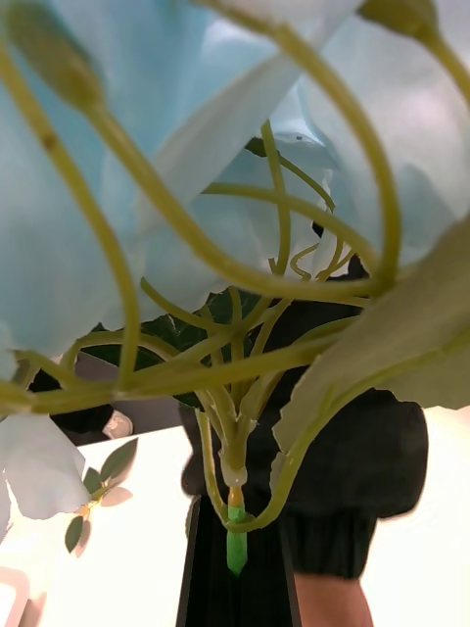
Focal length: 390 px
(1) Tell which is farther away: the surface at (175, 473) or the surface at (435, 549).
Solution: The surface at (175, 473)
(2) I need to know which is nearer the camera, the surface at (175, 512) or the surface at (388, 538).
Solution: The surface at (388, 538)
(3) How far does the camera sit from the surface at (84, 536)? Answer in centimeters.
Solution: Around 52.0cm
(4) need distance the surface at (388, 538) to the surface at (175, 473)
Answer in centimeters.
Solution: Around 27.0cm
